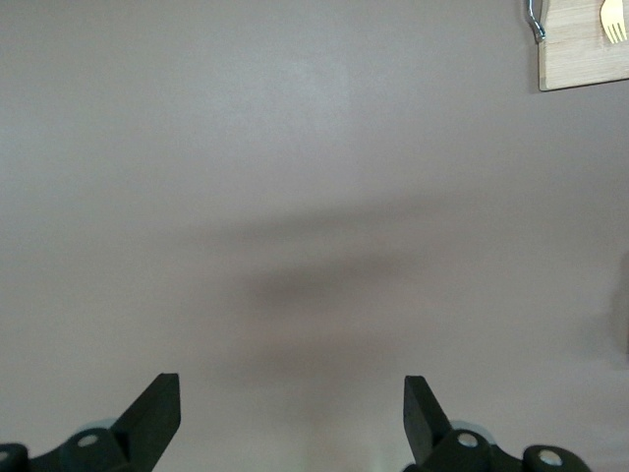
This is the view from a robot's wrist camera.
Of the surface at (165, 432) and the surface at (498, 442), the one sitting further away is the surface at (498, 442).
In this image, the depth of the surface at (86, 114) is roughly 50 cm.
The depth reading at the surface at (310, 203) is 53 cm.
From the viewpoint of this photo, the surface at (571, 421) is 64 cm away.
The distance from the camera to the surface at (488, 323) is 59 cm.
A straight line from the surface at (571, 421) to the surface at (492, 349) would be 20 cm long.
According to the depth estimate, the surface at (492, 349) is 60 cm from the camera.
